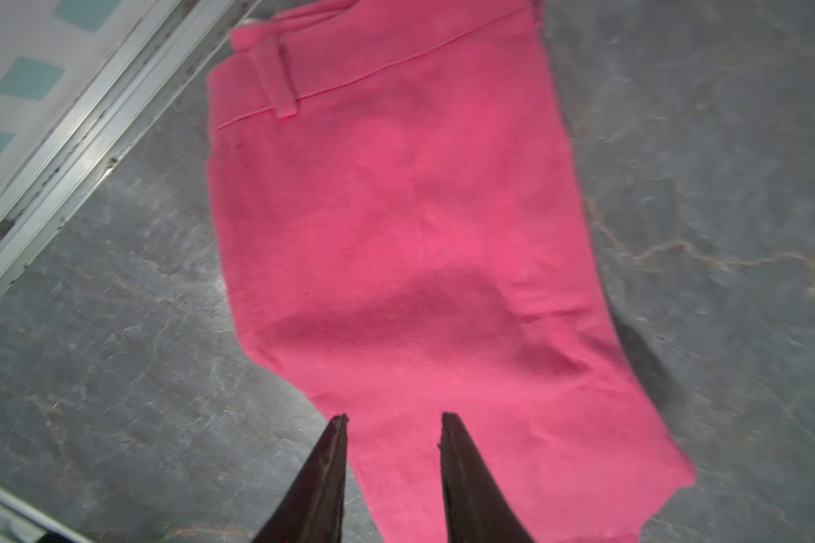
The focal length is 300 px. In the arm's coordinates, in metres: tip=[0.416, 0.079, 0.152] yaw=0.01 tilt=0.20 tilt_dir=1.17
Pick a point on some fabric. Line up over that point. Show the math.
Fabric: at (411, 276)
Spot straight below the gripper: (380, 294)
Offset right in the picture ≈ 0.021 m
Offset up in the picture ≈ 0.010 m
Picture right, in the arm's axes = (cos(yaw), sin(yaw)) = (cos(0.01), sin(0.01)) = (1.000, 0.010)
Picture up, in the arm's axes = (-sin(yaw), cos(yaw)) = (-0.010, 1.000)
Move = offset right · picture right + offset up · picture up = 0.021 · (1.000, 0.010) + 0.010 · (-0.010, 1.000) = (0.021, 0.010) m
Target = tip + move = (0.416, 0.079) + (0.021, 0.010) = (0.437, 0.089) m
Distance to move = √(0.021² + 0.010²) = 0.023 m
Lined up before moving (within 0.02 m)? 0.023 ≥ 0.02, so no
